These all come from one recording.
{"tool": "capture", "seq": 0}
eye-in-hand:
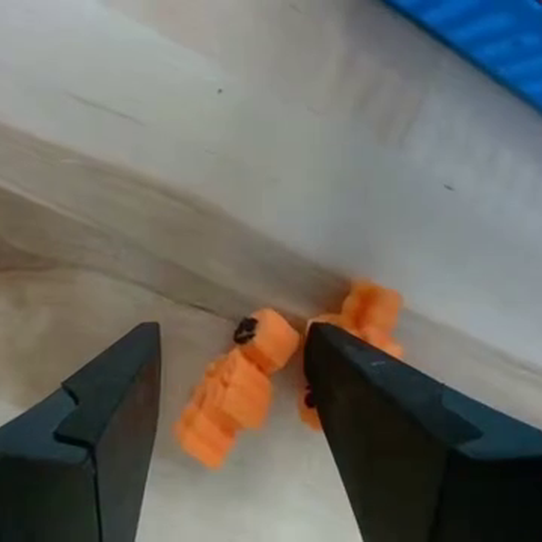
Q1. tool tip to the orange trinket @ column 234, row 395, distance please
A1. 1.2 cm.

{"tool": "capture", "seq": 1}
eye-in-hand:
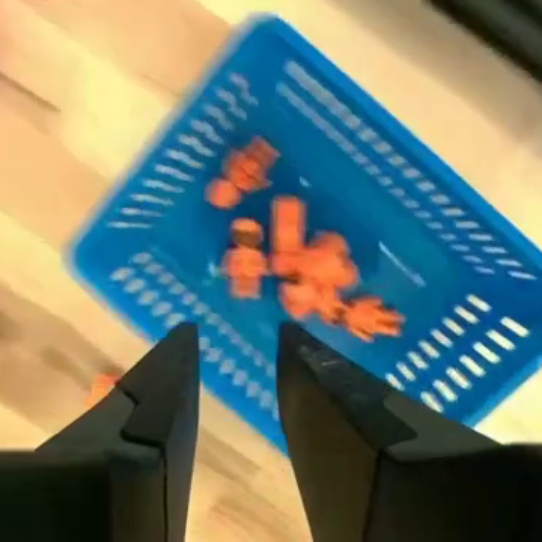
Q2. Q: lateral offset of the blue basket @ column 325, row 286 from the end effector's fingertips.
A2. Right 4.3 cm.

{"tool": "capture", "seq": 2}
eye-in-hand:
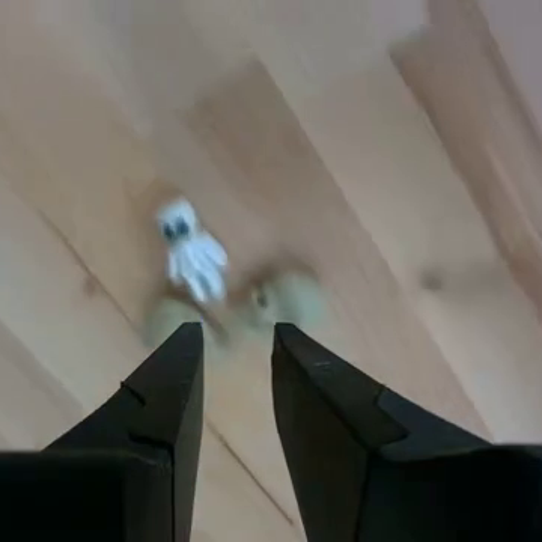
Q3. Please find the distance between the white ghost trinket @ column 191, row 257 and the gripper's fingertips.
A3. 5.6 cm.

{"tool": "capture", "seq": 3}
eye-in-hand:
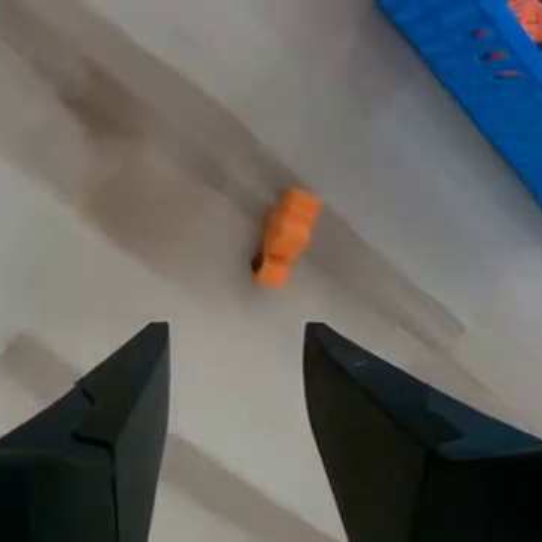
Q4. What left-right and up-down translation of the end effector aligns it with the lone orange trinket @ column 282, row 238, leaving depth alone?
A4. Right 1.6 cm; up 0.8 cm.

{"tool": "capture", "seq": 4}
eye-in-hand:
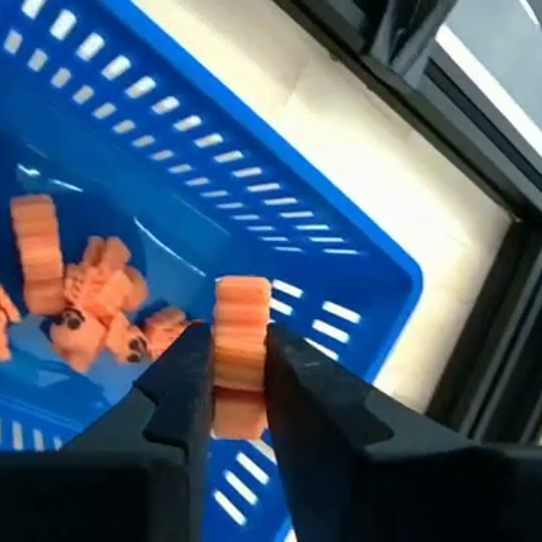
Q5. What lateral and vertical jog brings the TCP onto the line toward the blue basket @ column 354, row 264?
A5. Right 3.8 cm; up 0.3 cm.

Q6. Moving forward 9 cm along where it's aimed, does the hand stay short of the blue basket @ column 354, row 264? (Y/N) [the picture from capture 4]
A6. N.

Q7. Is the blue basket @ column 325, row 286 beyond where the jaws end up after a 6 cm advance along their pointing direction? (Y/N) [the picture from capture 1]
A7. Y.

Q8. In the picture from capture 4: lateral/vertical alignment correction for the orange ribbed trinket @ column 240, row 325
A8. Left 0.3 cm; up 1.0 cm.

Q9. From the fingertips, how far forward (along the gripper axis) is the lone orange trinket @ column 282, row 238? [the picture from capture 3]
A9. 5.9 cm.

